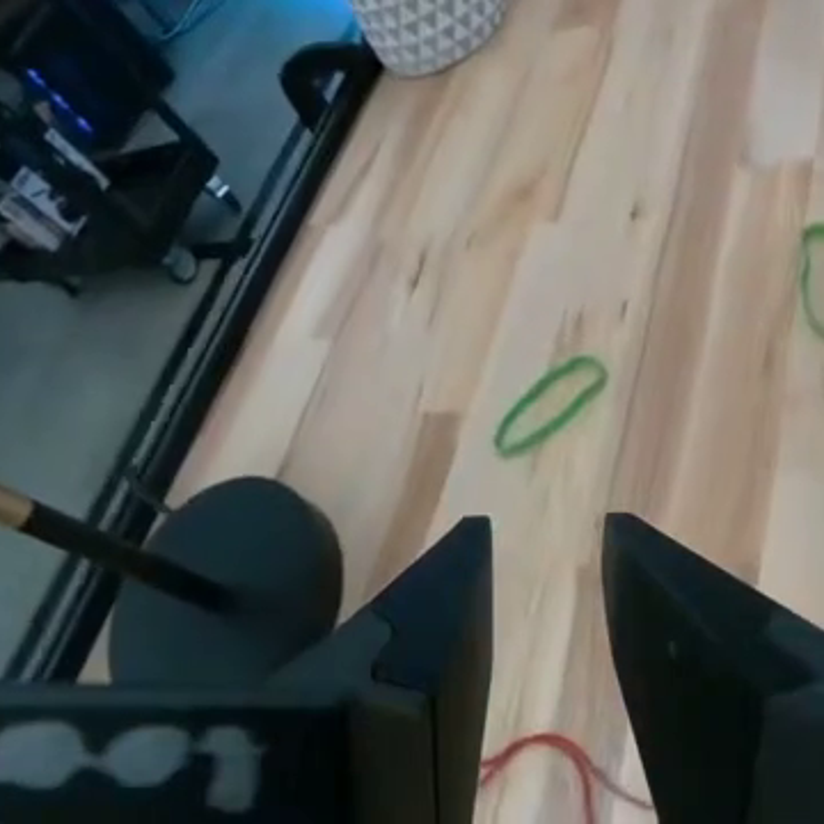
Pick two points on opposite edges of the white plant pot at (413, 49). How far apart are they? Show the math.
Physical size ~ 10.9 cm
Edges: (367, 37), (488, 37)
Size in pixels = 488 - 367 = 121 px
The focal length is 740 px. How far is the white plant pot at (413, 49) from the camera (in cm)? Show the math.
Depth = focal length * physical size / size in pixels = 740 * 10.9 / 121 = 66.7 cm
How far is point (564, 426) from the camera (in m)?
0.41
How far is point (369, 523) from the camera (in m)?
0.43
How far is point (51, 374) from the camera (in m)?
2.40
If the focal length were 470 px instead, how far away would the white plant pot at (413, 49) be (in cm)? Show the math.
Depth = focal length * physical size / size in pixels = 470 * 10.9 / 121 = 42.3 cm
